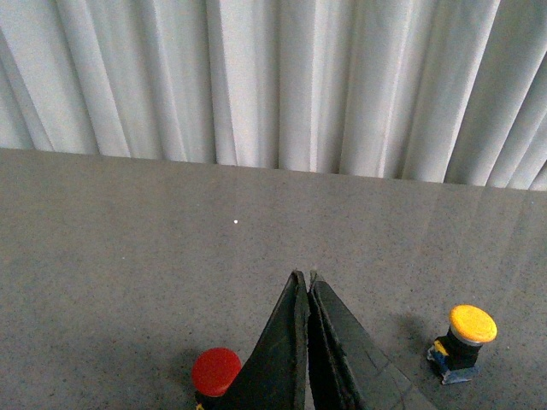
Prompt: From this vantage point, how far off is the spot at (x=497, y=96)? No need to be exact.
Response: Close to 59 cm.

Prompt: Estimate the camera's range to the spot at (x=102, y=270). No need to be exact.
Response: Estimated at 45 cm.

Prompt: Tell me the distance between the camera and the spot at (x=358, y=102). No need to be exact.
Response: Roughly 64 cm.

